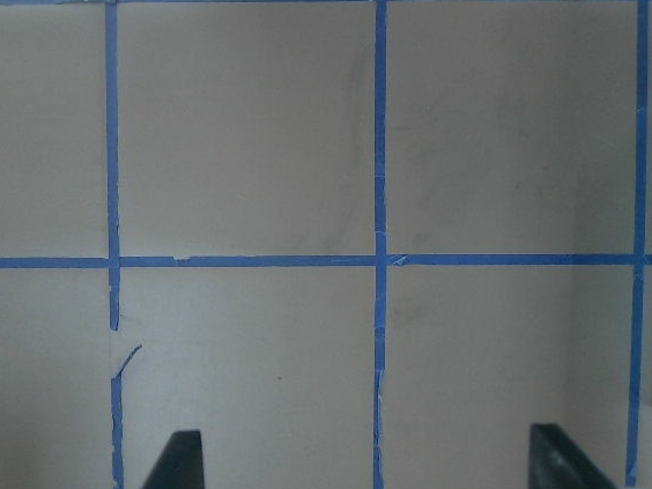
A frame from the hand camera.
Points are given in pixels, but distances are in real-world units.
Work out how far point (638,273) is from point (311,118). -> Around 336 millimeters.
Would point (311,118) be more than 400 millimeters from the camera in this shot? Answer yes or no. -> Yes.
In the actual world, point (435,340) is how far from point (95,267)? -> Around 324 millimeters.
What's the distance from my viewpoint to point (95,267)? -> Around 496 millimeters.
What depth would a depth sensor at the camera report for point (435,340)? -> Around 501 millimeters.
Measure how far point (432,320) and point (313,128) are from each other. -> Around 209 millimeters.
camera to point (313,128) distance pls -> Around 488 millimeters.
